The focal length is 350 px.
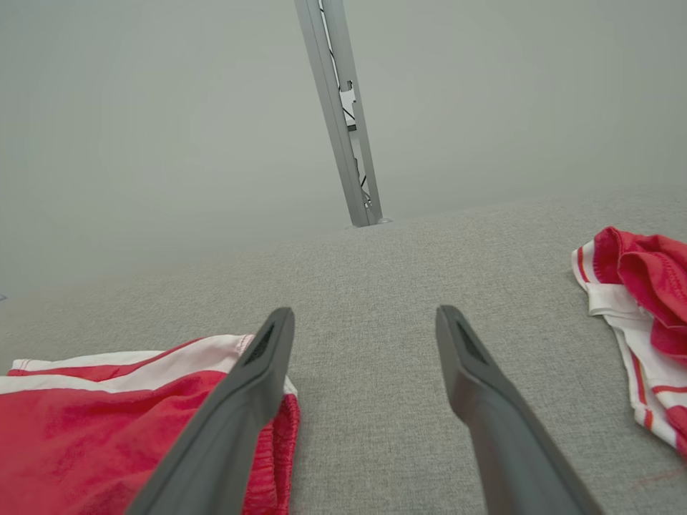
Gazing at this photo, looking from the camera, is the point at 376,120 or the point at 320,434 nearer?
the point at 320,434

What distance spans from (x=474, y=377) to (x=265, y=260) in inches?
14.17

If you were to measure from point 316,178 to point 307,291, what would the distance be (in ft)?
1.416

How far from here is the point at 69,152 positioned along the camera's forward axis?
2.372ft

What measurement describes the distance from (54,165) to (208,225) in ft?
1.053

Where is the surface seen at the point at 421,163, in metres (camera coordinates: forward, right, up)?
(0.685, 0.149, 0.181)

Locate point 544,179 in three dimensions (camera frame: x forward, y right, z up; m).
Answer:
(0.672, 0.389, 0.152)

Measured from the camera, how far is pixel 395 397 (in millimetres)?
207

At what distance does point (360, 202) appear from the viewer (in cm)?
73.3

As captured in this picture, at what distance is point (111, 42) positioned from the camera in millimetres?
626

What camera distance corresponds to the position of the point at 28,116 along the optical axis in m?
0.693

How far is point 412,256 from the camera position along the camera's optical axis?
0.343m

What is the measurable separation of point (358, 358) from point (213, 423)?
179 millimetres

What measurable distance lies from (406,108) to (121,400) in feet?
1.991

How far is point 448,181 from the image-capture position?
69.5 centimetres

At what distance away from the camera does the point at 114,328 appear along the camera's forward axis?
356mm

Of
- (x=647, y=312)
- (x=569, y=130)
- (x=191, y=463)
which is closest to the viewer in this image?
(x=191, y=463)

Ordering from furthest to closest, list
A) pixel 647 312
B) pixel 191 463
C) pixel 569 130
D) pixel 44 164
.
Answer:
1. pixel 44 164
2. pixel 569 130
3. pixel 647 312
4. pixel 191 463

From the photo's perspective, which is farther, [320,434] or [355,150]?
[355,150]

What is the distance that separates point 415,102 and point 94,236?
744 mm

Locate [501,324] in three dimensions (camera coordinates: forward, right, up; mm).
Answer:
(236, 109, -46)

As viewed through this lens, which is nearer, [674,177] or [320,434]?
[320,434]

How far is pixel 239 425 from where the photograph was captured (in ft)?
0.230
